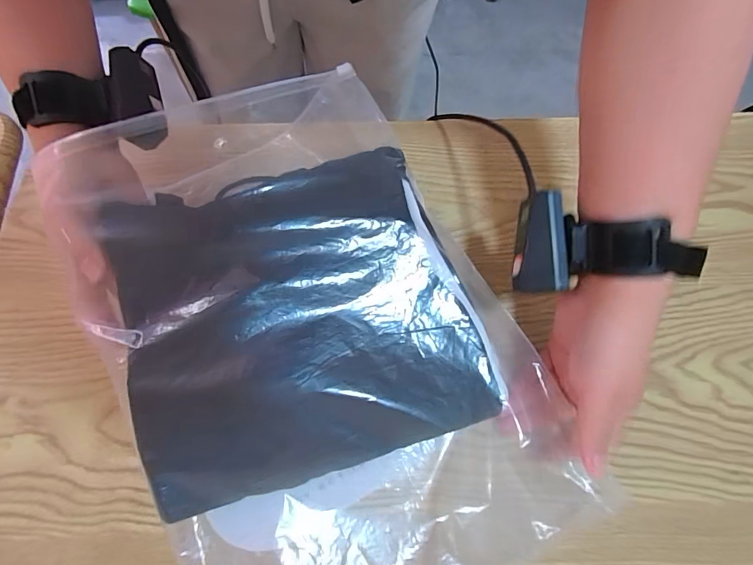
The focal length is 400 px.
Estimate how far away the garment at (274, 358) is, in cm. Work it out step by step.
Opposite edges: (127, 394), (464, 293)
Physical size ≈ 24.7 cm
Size in the image = √((464 − 127)² + (394 − 293)²) = 352 px
Distance = focal length × physical size ÷ size in the image = 400 × 24.7 ÷ 352 = 28.1 cm
